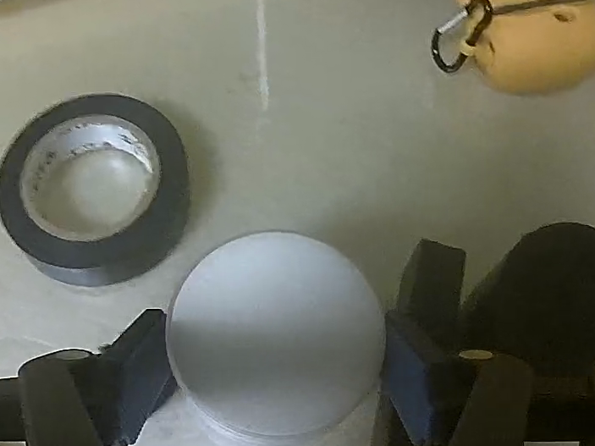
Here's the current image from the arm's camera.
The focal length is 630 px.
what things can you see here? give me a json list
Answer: ["roll of dark tape", "round white or grey object", "black carabiner clip", "yellow-orange object", "black rounded object", "black gripper fingers"]
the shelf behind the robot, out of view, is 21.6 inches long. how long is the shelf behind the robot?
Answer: 21.6 inches
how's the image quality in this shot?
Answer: it's a bit soft and grainy, with dim, uneven lighting.
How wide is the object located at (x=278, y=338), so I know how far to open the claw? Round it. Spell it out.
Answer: Five centimetres.
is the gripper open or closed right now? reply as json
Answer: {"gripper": "open"}
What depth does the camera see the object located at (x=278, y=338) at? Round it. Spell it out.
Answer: Fourteen centimetres.
